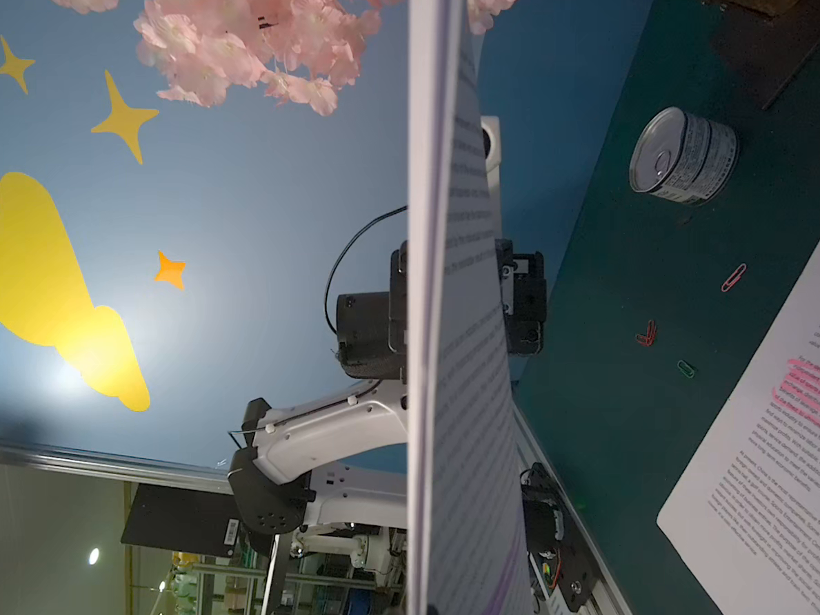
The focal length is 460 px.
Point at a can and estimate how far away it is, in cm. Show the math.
Location: (683, 159)
Edge pixels: (636, 142), (728, 175)
Apparent size = √((728 − 636)² + (175 − 142)²) = 98 px
True size ≈ 9.3 cm
Distance from the camera = focal length × true size ÷ apparent size = 460 × 9.3 ÷ 98 = 43.7 cm
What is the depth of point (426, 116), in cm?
6.4
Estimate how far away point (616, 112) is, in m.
0.673
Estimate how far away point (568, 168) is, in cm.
71.6
